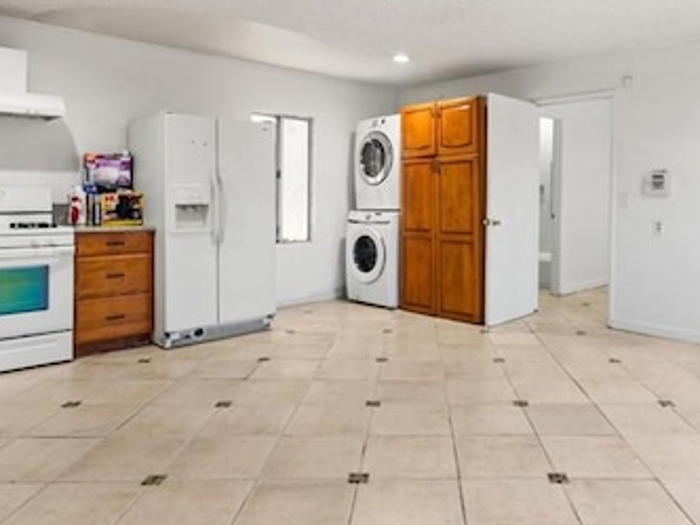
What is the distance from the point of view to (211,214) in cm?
491

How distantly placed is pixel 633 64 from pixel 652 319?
7.69 ft

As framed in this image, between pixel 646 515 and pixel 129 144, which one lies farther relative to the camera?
pixel 129 144

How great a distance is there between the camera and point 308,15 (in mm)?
3986

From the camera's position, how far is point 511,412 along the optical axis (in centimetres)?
326

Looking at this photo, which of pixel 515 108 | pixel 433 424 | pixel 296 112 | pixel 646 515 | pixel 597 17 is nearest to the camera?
pixel 646 515

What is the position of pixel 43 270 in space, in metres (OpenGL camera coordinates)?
(-2.15, -0.02, -4.39)

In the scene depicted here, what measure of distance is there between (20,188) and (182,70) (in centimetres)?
179

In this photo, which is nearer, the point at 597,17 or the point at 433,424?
the point at 433,424

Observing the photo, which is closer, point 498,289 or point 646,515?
point 646,515

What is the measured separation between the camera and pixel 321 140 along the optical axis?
6395 mm

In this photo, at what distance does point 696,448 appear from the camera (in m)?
2.68

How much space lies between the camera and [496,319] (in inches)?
207

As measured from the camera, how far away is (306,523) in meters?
2.29

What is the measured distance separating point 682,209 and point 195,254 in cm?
419

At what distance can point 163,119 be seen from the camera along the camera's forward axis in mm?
4625

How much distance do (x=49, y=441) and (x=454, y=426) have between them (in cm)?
205

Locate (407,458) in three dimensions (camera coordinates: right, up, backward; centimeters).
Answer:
(30, -91, -277)

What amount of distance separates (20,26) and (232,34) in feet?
5.29

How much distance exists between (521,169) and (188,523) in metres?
4.23

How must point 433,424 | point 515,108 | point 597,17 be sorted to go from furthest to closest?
point 515,108 → point 597,17 → point 433,424

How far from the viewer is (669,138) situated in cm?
444

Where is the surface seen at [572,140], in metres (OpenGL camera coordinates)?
(2.88, 1.57, -6.63)
